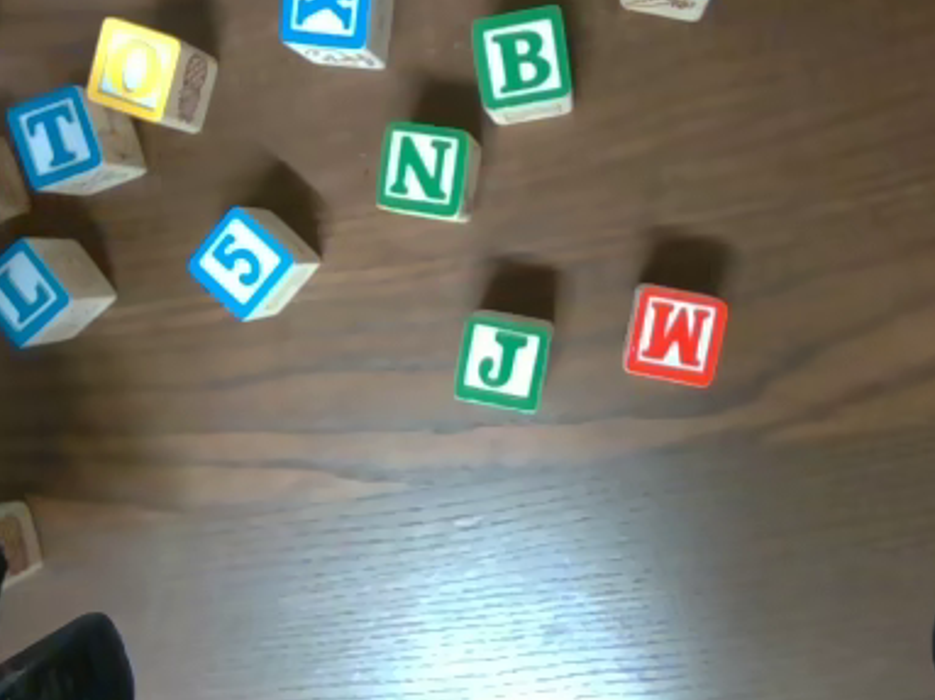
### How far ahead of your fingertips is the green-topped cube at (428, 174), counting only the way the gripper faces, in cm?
20.1 centimetres

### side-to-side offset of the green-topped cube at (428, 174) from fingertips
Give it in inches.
1.1 inches left

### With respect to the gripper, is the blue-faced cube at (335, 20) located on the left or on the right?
left

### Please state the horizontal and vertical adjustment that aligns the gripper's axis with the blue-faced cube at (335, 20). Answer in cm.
5.8 centimetres left, 6.7 centimetres up

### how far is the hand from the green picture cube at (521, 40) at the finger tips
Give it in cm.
22.0 centimetres

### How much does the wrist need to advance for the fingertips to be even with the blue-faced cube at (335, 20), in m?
0.218 metres

